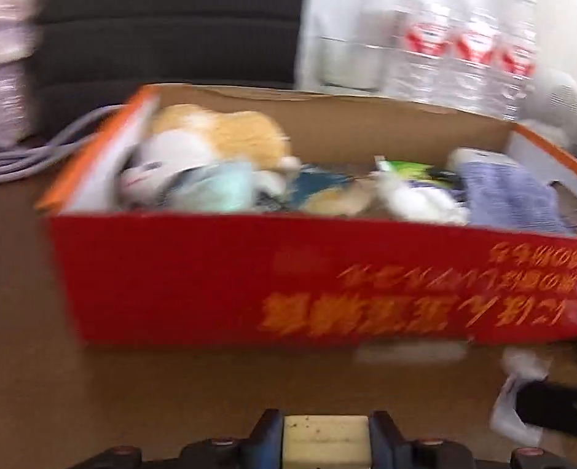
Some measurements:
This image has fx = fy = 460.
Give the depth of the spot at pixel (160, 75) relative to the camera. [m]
About 0.413 m.
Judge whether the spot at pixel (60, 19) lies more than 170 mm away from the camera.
Yep.
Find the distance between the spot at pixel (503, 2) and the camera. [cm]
About 47.4 cm.
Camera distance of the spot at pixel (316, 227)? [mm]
About 167 mm.
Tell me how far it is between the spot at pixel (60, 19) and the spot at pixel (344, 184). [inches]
About 12.7 in.
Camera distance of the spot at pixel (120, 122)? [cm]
About 25.8 cm.
